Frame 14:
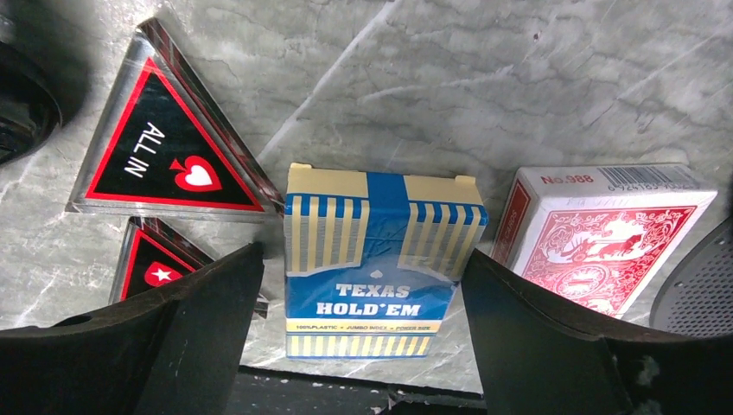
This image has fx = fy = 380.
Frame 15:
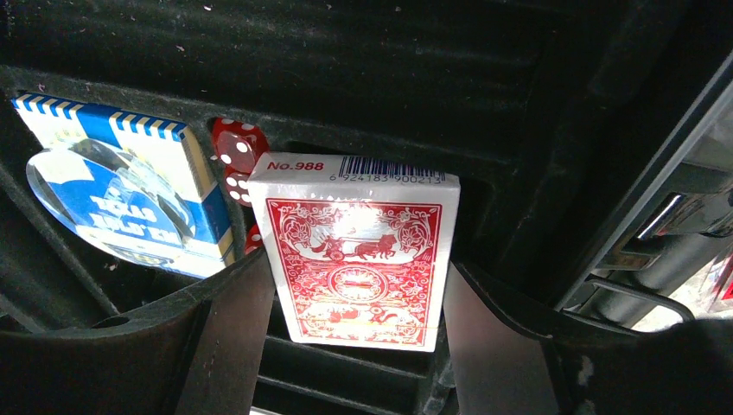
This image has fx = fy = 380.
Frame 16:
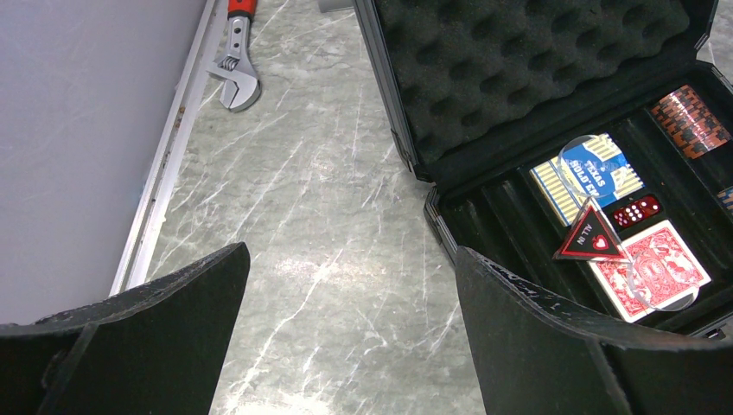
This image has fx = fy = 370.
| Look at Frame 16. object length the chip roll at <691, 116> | 6.6 centimetres |
